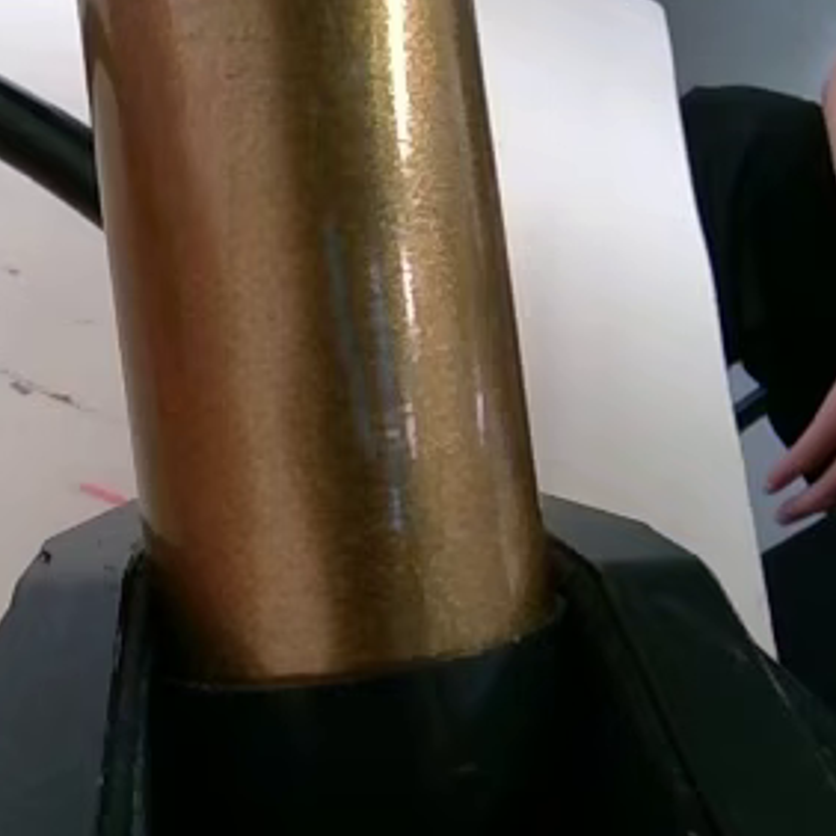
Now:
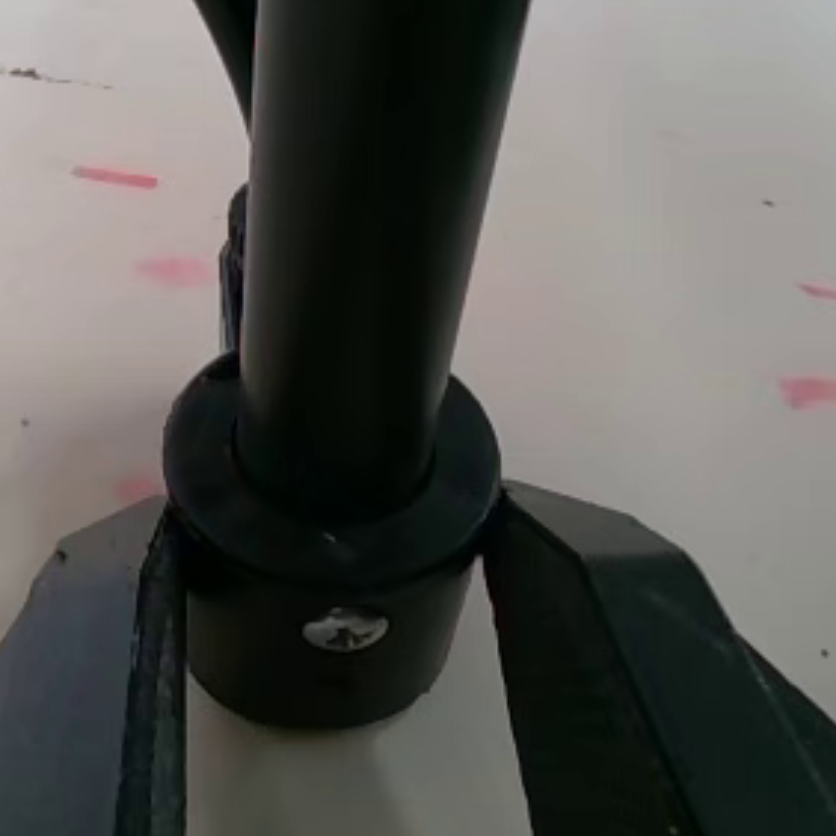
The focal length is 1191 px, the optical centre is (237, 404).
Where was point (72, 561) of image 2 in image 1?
on the gripper
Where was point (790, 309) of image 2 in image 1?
hidden
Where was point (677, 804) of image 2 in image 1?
on the gripper
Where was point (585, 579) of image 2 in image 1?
on the gripper
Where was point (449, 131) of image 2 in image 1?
on the gripper
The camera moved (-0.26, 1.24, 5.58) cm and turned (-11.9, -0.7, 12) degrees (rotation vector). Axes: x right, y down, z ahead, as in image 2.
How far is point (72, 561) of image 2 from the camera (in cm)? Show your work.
In image 1: it moves with the camera, so can't triangulate
Depth ≈ 8.3 cm
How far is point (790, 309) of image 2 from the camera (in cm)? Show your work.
In image 1: hidden, so can't triangulate
Depth ≈ 15.5 cm
